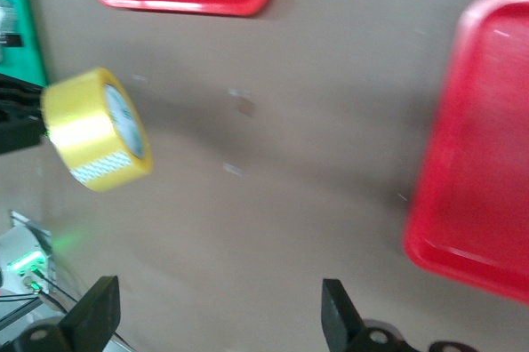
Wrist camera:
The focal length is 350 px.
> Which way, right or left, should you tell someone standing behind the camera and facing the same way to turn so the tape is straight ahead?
left
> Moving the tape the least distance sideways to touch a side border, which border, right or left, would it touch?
left
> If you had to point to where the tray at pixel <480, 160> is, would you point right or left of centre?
right
